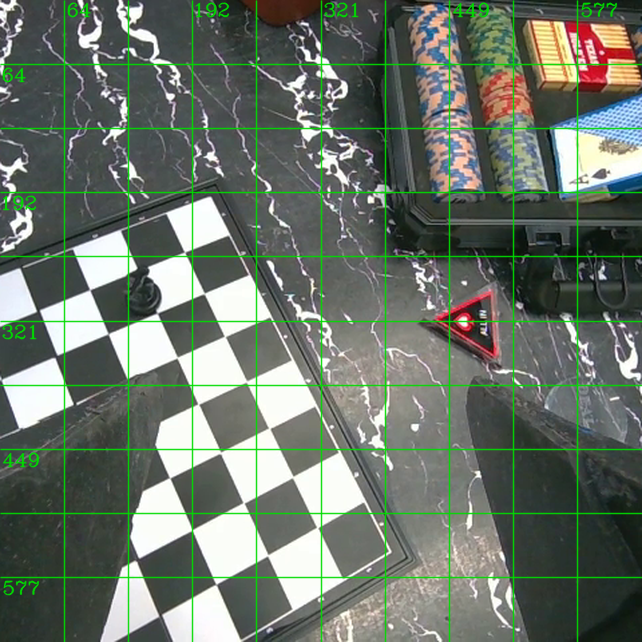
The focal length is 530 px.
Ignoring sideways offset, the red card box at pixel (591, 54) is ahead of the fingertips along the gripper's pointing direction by 37.5 centimetres.
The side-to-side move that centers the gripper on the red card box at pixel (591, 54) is 23.0 centimetres to the right.
